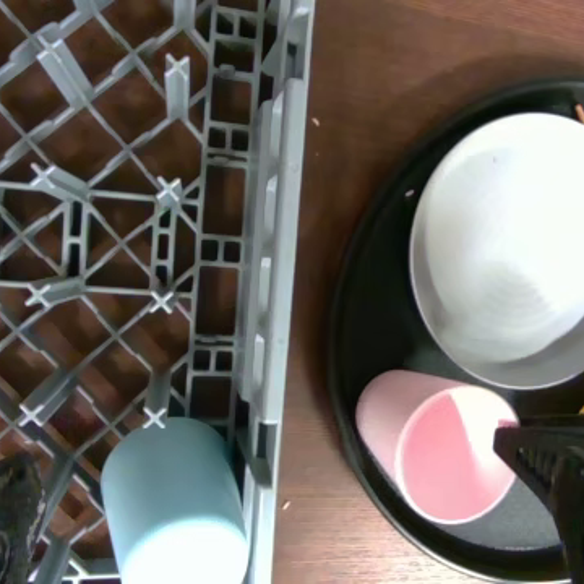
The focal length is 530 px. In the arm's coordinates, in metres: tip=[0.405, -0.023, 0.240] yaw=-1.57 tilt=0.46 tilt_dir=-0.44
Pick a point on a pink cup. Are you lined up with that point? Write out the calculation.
Pink cup: pixel (432, 419)
Going straight down, the gripper lands at: (220, 331)
Error right in the picture ≈ 0.108 m
Error up in the picture ≈ -0.041 m
Picture right, in the arm's axes = (cos(yaw), sin(yaw)) = (cos(-1.57), sin(-1.57)) = (0.001, -1.000)
Picture up, in the arm's axes = (-sin(yaw), cos(yaw)) = (1.000, 0.001)
Move = error right × picture right + error up × picture up = 0.108 × (0.001, -1.000) + (-0.041) × (1.000, 0.001) = (-0.041, -0.108) m
Target = tip + move = (0.405, -0.023) + (-0.041, -0.108) = (0.364, -0.131) m
Distance to move = √((-0.041)² + (-0.108)²) = 0.116 m
Lined up (within 0.02 m)? 0.116 ≥ 0.02, so no
